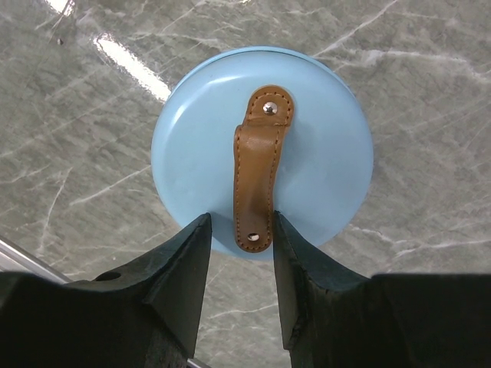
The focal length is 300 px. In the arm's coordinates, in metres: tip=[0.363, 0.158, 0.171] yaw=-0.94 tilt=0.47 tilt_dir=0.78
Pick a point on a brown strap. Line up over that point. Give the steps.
Brown strap: at (259, 136)
Spot straight below the gripper: (240, 219)
Error right in the picture ~ 0.011 m
Error up in the picture ~ 0.047 m
Picture right, in the arm's axes = (cos(yaw), sin(yaw)) = (cos(-0.94), sin(-0.94)) = (0.590, -0.808)
Picture up, in the arm's axes = (-sin(yaw), cos(yaw)) = (0.808, 0.590)
Move = error right * picture right + error up * picture up = 0.011 * (0.590, -0.808) + 0.047 * (0.808, 0.590) = (0.044, 0.019) m
Goal = tip + move = (0.363, 0.158) + (0.044, 0.019) = (0.407, 0.177) m
Distance to move = sqrt(0.044**2 + 0.019**2) = 0.048 m
Already lined up (within 0.02 m)? 0.048 >= 0.02, so no
